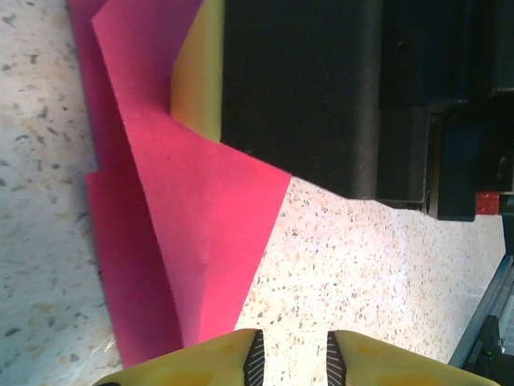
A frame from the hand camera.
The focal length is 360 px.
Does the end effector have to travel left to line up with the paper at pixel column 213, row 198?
yep

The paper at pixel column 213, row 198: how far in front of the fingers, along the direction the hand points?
Approximately 2.2in.

